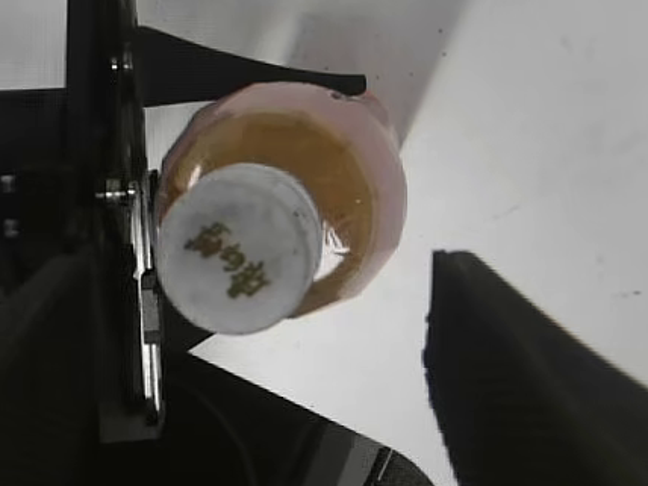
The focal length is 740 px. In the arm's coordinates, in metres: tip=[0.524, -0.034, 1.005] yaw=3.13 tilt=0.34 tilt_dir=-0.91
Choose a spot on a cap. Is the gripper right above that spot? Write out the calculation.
Cap: at (238, 250)
Going straight down, the gripper lands at: (261, 309)
Error right in the picture ≈ -0.003 m
Error up in the picture ≈ 0.010 m
Picture right, in the arm's axes = (cos(yaw), sin(yaw)) = (cos(3.13), sin(3.13)) = (-1.000, 0.012)
Picture up, in the arm's axes = (-sin(yaw), cos(yaw)) = (-0.012, -1.000)
Move = error right × picture right + error up × picture up = -0.003 × (-1.000, 0.012) + 0.010 × (-0.012, -1.000) = (0.003, -0.010) m
Goal = tip + move = (0.524, -0.034) + (0.003, -0.010) = (0.527, -0.044) m
Length of the move = √(0.003² + (-0.010)²) = 0.010 m
Lined up (within 0.02 m)? 0.010 < 0.02, so yes
